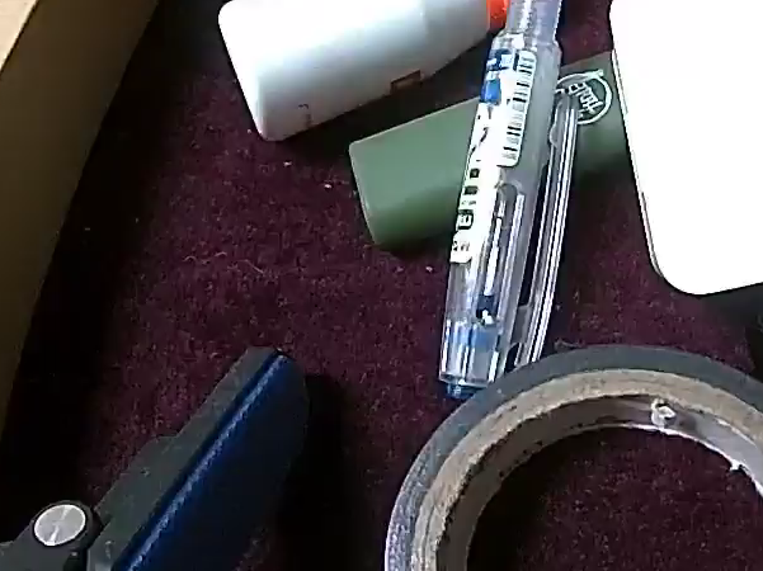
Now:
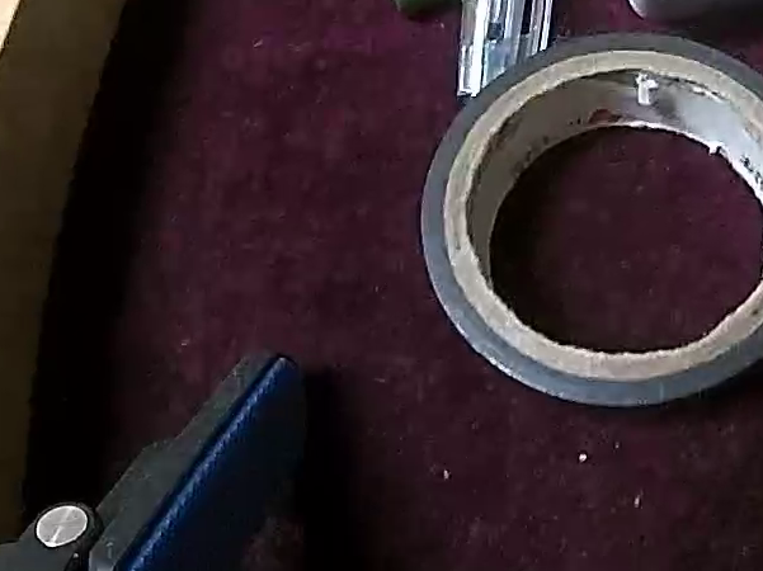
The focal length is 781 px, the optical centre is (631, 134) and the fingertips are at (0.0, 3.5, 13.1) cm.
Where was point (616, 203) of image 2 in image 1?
[618, 520]
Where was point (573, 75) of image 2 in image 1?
[574, 397]
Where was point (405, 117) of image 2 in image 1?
[377, 385]
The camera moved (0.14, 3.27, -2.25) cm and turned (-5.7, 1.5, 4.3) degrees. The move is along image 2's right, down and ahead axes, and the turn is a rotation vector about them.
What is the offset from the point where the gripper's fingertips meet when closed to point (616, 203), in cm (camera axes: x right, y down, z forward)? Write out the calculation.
In image 1: (618, 520)
Lens distortion: too large to triangulate
Estimated depth ≈ 12.6 cm
Right of the camera = (x − centre x) × depth / focal length = (616 − 631) × 12.6 / 781 = -0.2 cm
Down from the camera = (y − centre y) × depth / focal length = (203 − 134) × 12.6 / 781 = 1.1 cm
Offset = (right, down, depth) − fingertips = (-0.2, 1.1, 12.6) − (0.0, 3.5, 13.1) = (-0.2, -2.4, -0.5) cm
Would the fingertips close on that exact spot? no
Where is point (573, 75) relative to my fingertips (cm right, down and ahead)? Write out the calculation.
In image 1: (574, 397)
Lens distortion: small
Corrected for the turn = (574, 397) rotated by (5.7, -1.5, -4.3) degrees = (572, 318)
Parallax in y = 318 − 75 = 243 px
Pixels from centre = 318 − 134 = 184 px
Depth = (focal length × move down − pixels from centre × move ahead) / parallax = (781 × 3.27 − 184 × (-2.25)) / 243 = (2553.87 − (-414)) / 243 = 2967.87 / 243 = 12.2 cm
Right of the camera = (x − centre x) × depth / focal length = (573 − 631) × 12.2 / 781 = -0.9 cm
Down from the camera = (y − centre y) × depth / focal length = (75 − 134) × 12.2 / 781 = -0.9 cm
Offset = (right, down, depth) − fingertips = (-0.9, -0.9, 12.2) − (0.0, 3.5, 13.1) = (-0.9, -4.4, -0.9) cm
Would the fingertips close on that exact spot? no
